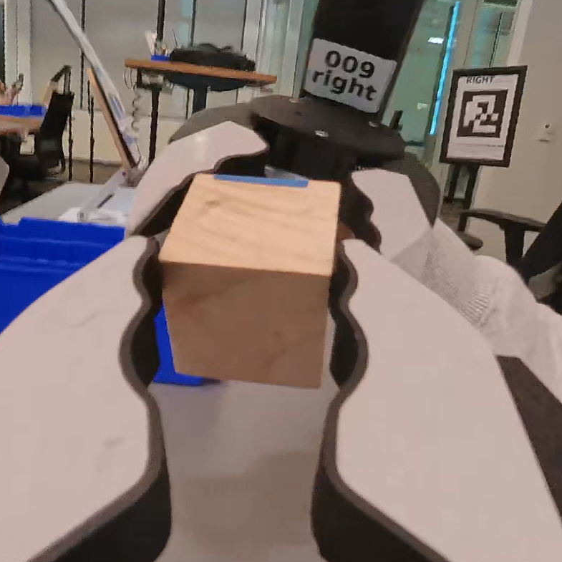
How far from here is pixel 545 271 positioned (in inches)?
56.33

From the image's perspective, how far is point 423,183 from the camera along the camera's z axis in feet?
0.817

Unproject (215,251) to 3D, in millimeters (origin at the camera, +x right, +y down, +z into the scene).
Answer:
(-15, -6, 128)

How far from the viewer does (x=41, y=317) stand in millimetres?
96

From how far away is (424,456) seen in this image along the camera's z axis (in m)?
0.076

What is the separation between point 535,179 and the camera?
4153 millimetres

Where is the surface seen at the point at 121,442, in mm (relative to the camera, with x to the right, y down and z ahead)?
(-22, 22, 75)

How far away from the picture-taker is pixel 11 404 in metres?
0.079

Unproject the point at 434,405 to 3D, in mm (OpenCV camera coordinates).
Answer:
(21, 18, 84)

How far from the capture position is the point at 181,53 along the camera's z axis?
2867 mm

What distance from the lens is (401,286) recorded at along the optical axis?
0.110m

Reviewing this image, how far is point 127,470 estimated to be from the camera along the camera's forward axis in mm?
71
